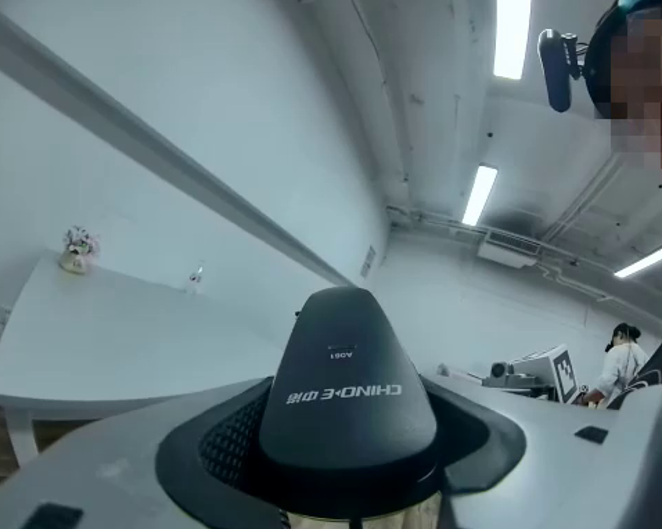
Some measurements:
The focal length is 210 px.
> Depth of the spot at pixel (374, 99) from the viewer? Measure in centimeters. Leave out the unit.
185.4
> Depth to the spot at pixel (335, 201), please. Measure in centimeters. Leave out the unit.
223.1
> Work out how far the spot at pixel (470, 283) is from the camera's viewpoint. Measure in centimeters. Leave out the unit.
340.5
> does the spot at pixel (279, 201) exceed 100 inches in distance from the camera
Nope.
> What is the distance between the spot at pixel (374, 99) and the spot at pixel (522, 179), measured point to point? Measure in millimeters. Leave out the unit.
2129
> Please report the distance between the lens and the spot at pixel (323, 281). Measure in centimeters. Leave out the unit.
271.3
